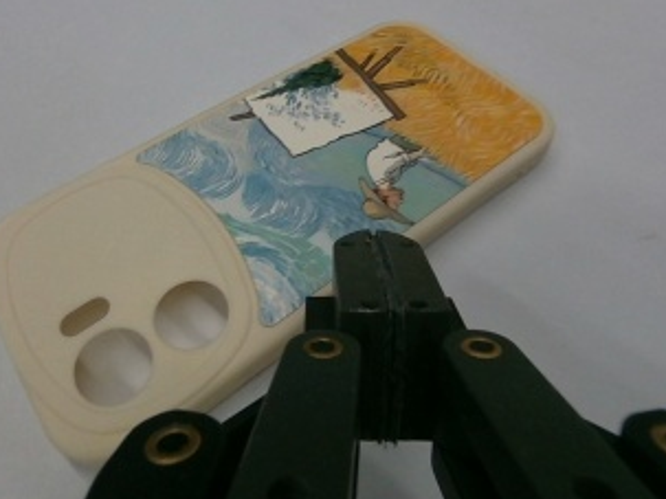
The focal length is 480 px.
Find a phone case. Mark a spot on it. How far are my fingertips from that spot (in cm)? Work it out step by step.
Where the fingertips would meet: at (368, 278), depth ≈ 11.2 cm
Phone case: at (152, 271), depth ≈ 12.8 cm
Forward = object depth - fingertip depth = 12.8 - 11.2 = 1.6 cm
Right of the fingertips ≈ -5.6 cm
Down from the fingertips ≈ -0.1 cm
Straight-line distance = sqrt(forward^2 + right^2 + down^2) = sqrt(1.6^2 + (-5.6)^2 + (-0.1)^2) = 5.8 cm
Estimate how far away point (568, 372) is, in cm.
12.3
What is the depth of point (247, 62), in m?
0.190
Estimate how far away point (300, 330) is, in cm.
12.2
